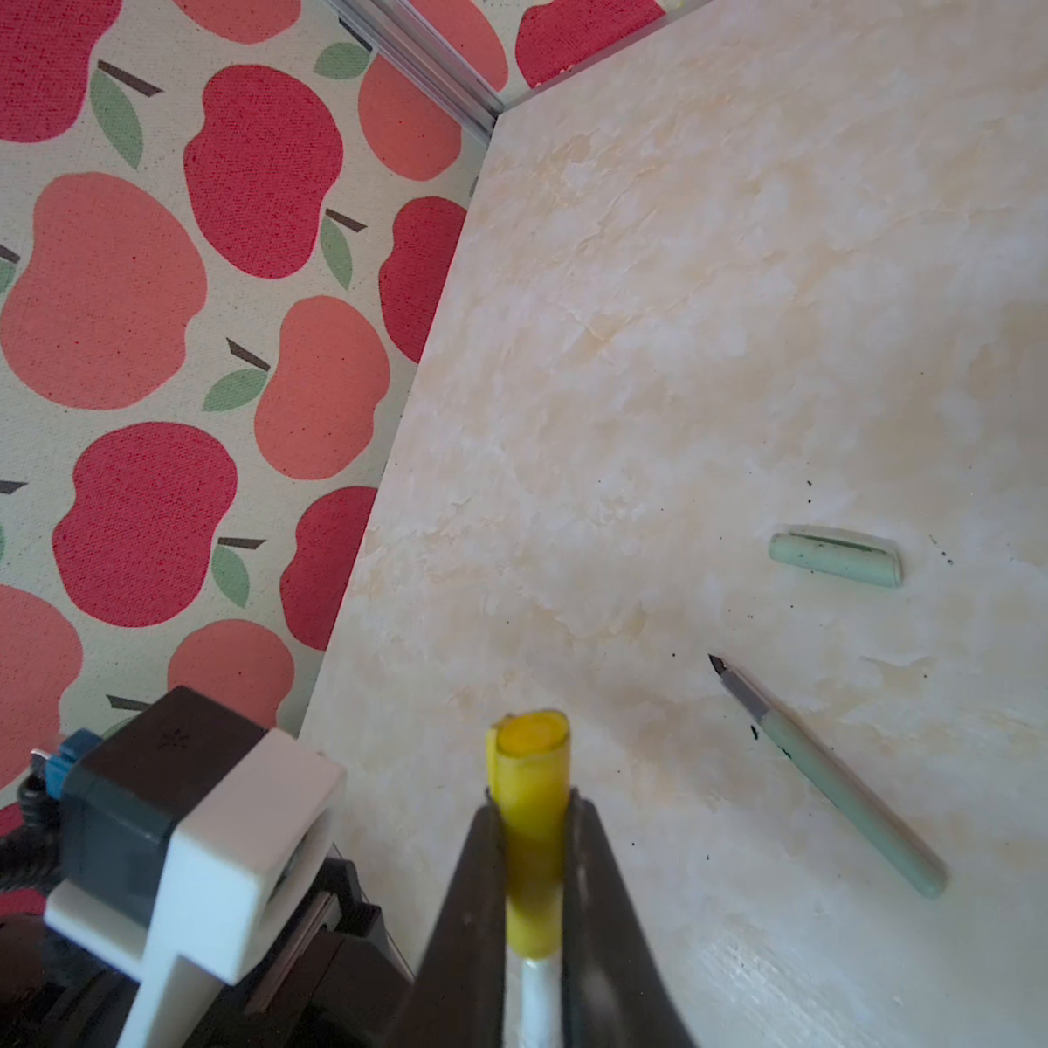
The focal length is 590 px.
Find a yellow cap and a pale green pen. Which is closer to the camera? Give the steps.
Yellow cap: pixel (526, 740), depth: about 8.8 cm
Pale green pen: pixel (904, 853), depth: about 22.7 cm
Comparison: 8.8 < 22.7
Closer to the camera: yellow cap
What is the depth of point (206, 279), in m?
0.558
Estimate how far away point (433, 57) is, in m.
0.647
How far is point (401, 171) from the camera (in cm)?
66.8
